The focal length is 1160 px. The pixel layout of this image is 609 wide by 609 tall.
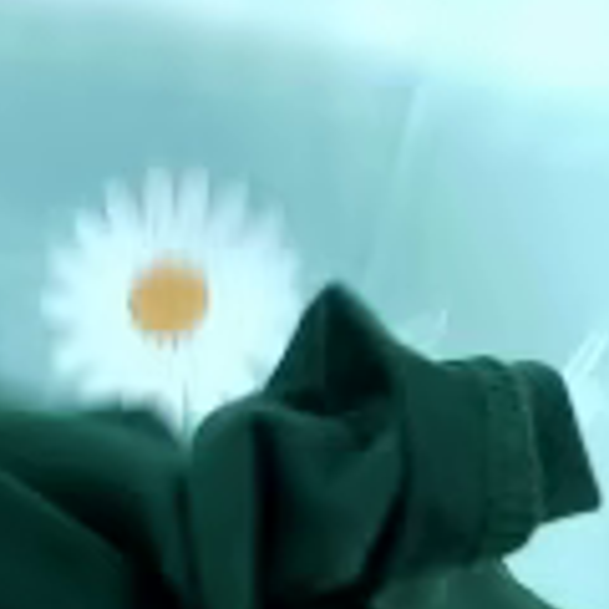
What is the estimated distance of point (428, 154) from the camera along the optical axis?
53.6 cm

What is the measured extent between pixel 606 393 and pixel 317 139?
0.562 ft

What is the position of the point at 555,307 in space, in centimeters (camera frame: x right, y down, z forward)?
(10.8, 0.2, 51.7)

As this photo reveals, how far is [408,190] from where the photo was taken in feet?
1.753

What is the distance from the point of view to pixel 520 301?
519mm

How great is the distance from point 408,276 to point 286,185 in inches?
2.77

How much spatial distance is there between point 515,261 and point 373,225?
0.211 ft

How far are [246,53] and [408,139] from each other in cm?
8.7

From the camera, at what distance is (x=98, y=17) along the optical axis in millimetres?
555

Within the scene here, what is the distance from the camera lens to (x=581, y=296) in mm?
516

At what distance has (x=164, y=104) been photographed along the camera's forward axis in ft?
1.801

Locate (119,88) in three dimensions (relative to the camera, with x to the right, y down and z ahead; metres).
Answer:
(-0.087, -0.101, 0.549)

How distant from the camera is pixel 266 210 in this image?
1.764 feet

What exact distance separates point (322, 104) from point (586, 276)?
14.2 cm

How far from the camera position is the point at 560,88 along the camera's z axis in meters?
0.534

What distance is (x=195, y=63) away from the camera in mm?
553

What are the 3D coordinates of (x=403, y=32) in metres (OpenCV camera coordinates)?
(0.044, -0.123, 0.547)

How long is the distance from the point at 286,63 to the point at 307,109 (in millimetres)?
24
